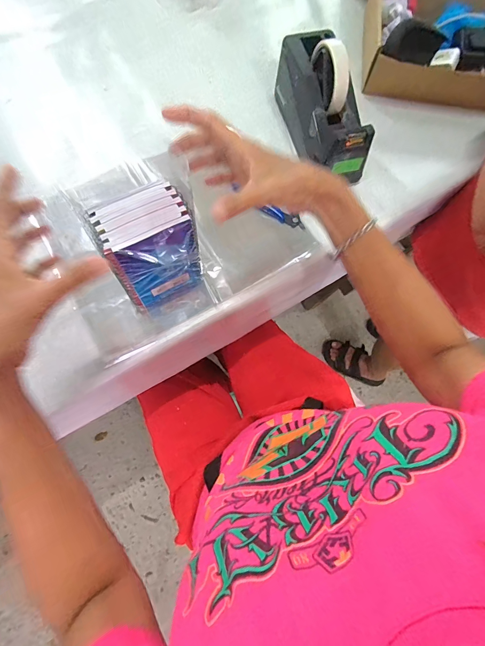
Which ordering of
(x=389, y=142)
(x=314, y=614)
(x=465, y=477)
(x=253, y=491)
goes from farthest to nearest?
(x=389, y=142) > (x=253, y=491) > (x=465, y=477) > (x=314, y=614)

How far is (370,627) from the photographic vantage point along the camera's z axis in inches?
6.04

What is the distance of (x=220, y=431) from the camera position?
0.59 metres

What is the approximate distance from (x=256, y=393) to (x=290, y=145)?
16.62 inches

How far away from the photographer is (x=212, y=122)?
31.1 centimetres

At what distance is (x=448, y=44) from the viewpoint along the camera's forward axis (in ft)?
1.83

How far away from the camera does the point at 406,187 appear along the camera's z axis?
534mm

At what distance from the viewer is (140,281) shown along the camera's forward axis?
1.260 ft

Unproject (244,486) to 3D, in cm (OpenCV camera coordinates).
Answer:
(0.2, 13.8, 28.6)

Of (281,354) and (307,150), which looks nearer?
(307,150)

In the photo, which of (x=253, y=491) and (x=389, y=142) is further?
(x=389, y=142)

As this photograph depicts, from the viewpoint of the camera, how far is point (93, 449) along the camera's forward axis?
1.09 m

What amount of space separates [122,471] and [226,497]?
3.143ft

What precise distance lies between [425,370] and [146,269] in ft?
1.02

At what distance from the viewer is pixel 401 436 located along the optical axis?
255 mm

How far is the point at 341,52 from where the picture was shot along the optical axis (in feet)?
1.39

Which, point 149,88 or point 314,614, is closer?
point 314,614

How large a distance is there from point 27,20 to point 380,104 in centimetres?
61.6

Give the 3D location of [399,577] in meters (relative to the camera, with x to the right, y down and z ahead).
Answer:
(0.077, 0.124, 0.165)

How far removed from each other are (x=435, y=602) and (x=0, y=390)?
0.981 feet

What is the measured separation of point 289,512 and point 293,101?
1.707 feet

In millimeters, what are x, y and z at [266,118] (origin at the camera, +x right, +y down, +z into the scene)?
(38, -328, 541)

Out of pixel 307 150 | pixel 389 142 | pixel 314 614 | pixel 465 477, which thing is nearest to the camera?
pixel 314 614
